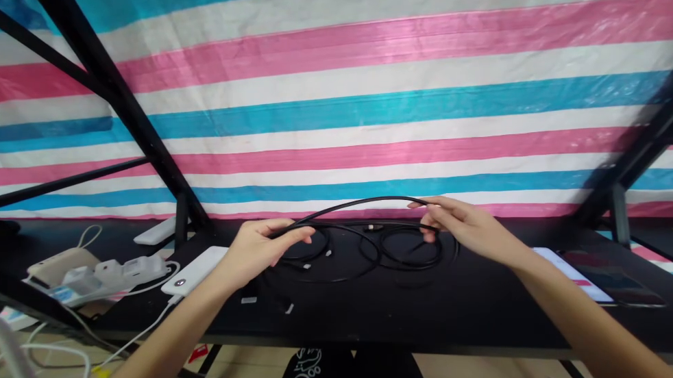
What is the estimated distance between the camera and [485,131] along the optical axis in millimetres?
480

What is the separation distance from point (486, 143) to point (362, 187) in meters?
0.314

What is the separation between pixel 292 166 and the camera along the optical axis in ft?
1.797

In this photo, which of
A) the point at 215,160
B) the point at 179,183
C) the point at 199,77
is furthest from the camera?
the point at 179,183

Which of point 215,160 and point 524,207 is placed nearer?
point 215,160

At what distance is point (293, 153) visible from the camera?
0.525 metres

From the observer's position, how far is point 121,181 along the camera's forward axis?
634mm

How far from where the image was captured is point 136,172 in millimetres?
640

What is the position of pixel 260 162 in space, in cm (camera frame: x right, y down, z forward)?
(-19.2, -8.6, 54.6)

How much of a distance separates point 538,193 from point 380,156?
0.475 meters

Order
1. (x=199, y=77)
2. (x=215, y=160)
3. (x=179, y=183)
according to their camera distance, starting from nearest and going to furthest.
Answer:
(x=199, y=77), (x=215, y=160), (x=179, y=183)

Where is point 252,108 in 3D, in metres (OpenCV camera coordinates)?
(-0.176, -0.223, 0.465)

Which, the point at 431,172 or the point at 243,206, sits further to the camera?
the point at 243,206

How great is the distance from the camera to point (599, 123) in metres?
0.475

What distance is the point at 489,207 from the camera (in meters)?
0.620

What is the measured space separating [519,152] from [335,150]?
0.429 meters

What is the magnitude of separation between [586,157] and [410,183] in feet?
1.341

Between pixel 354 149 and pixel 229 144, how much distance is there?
0.300 meters

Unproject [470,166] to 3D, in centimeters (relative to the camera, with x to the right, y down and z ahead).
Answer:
(31.9, -6.9, 51.2)

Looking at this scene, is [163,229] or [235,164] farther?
[163,229]

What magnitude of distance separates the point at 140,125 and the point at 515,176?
0.929 m

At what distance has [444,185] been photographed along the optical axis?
1.850 feet

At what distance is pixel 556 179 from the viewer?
0.552 m
